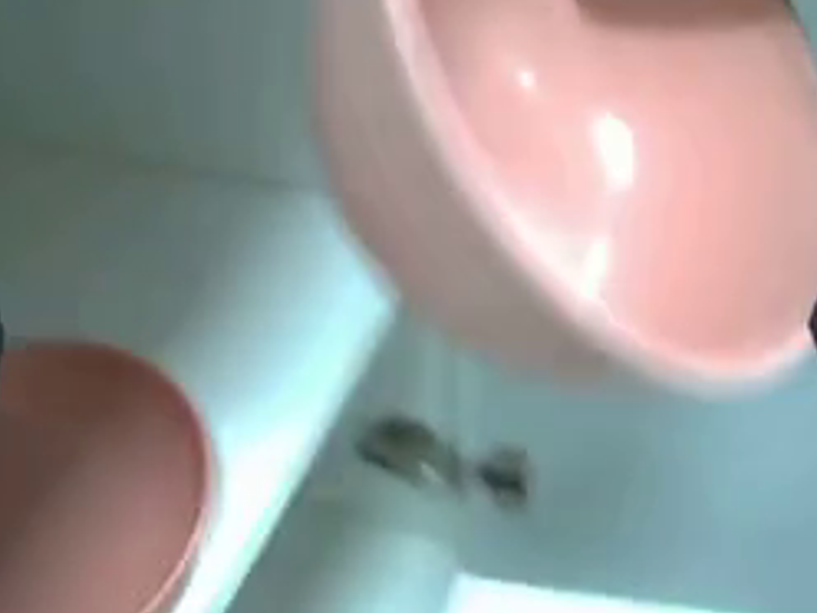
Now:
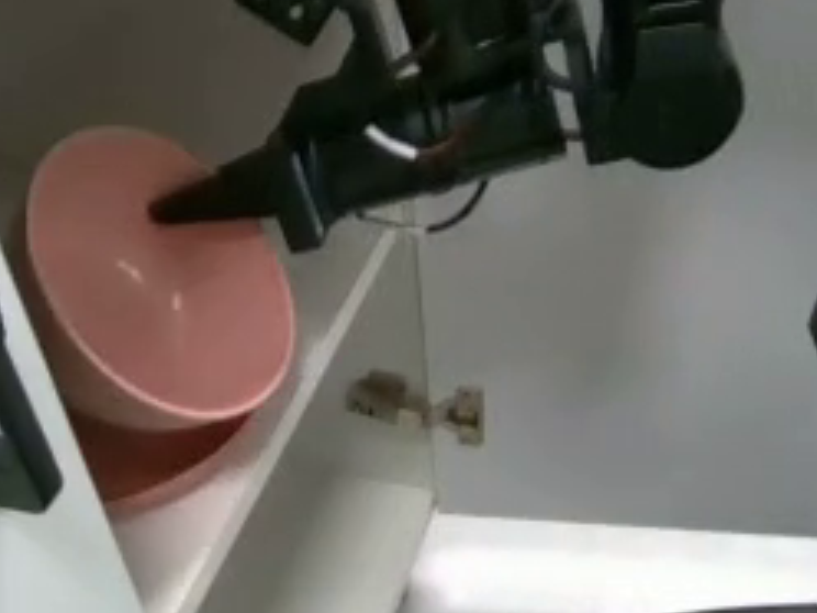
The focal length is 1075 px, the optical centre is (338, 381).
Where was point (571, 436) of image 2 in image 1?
[638, 509]
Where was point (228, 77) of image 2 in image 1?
[200, 46]
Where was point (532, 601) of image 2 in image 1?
out of view
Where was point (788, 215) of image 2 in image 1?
out of view
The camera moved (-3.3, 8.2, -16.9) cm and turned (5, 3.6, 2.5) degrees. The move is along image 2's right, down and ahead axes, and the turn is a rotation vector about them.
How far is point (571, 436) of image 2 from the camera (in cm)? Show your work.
Match in image 1: (638, 509)
Lens distortion: small
Corrected for the turn = (638, 509) rotated by (-5, -3.6, -2.5) degrees = (577, 591)
Shift in y = 591 - 436 = 155 px
Pixels from centre = 591 - 381 = 210 px
Depth = (focal length * move down - pixels from centre * move ahead) / shift = (1075 * 8.2 - 210 * (-16.9)) / 155 = (8815 - (-3549)) / 155 = 12364 / 155 = 79.8 cm
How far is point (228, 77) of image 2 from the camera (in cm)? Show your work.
Match in image 1: (200, 46)
Lens distortion: small
Corrected for the turn = (200, 46) rotated by (-5, -3.6, -2.5) degrees = (122, 151)
Shift in x = 122 - 228 = -106 px
Pixels from centre = 122 - 338 = -216 px
Depth = (focal length * move right - pixels from centre * move ahead) / shift = (1075 * (-3.3) - (-216) * (-16.9)) / (-106) = (-3547.5 - 3650.4) / (-106) = -7197.9 / (-106) = 67.9 cm
